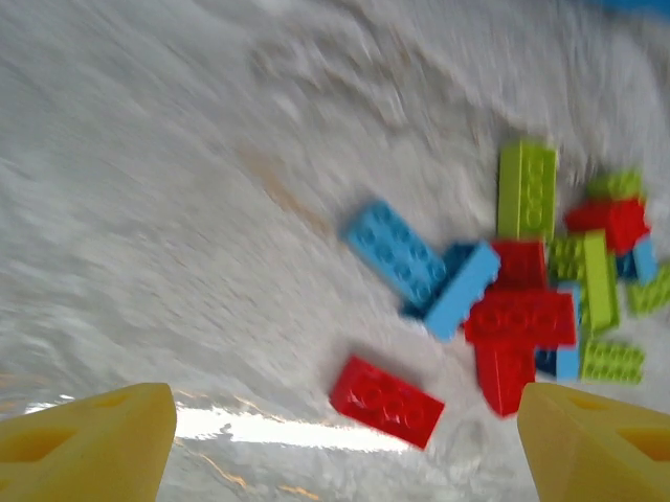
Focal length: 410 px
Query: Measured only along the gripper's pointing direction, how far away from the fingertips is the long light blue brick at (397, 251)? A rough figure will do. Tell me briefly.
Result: 0.15 m along the approach axis.
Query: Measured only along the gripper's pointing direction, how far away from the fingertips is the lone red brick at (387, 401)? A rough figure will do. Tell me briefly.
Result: 0.11 m along the approach axis.
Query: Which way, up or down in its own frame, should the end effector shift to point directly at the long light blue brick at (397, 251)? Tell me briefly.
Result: You'd move down.
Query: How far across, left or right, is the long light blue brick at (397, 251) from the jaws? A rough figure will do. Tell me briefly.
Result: Estimate: 0.03 m right.
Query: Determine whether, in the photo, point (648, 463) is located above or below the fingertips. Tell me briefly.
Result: Point (648, 463) appears below the fingertips in the photo.
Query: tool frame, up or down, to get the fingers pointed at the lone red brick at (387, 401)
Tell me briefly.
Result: Move the gripper down.
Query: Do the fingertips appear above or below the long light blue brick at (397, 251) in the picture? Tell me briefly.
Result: The fingertips appear below the long light blue brick at (397, 251) in the picture.
